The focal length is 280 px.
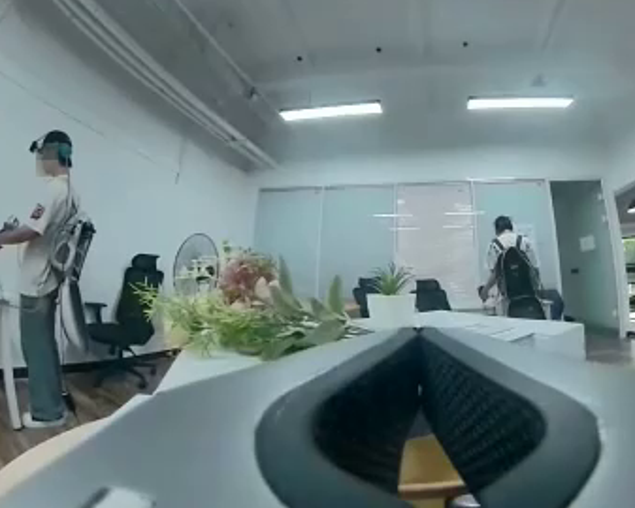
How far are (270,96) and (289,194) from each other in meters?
1.585

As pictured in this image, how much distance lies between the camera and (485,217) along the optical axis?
3517 millimetres

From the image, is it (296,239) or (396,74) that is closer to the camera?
(396,74)

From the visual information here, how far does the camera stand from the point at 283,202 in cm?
474.7

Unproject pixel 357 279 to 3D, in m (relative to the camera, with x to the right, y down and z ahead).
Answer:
(0.549, 0.371, 4.138)

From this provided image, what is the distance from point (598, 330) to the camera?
3.092m

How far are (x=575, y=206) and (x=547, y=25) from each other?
3.154 meters

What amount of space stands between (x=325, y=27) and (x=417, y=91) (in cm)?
163.1

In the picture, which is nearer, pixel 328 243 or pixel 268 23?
pixel 268 23

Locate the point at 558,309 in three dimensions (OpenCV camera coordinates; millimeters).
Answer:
(2684, 798, 2526)

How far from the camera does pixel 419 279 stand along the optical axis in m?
3.805

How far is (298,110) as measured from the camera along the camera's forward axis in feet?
10.527

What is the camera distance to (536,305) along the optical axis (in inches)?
80.30

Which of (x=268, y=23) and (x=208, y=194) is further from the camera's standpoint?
(x=208, y=194)

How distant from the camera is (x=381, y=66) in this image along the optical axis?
312.2cm

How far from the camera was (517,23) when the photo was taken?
6.546ft

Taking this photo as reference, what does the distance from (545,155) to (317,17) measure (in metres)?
3.814

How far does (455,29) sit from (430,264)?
3144 millimetres

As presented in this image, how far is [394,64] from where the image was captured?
10.072 ft

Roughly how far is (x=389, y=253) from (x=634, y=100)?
14.709 feet

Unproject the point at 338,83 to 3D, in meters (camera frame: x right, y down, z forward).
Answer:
(0.155, -2.319, 3.533)
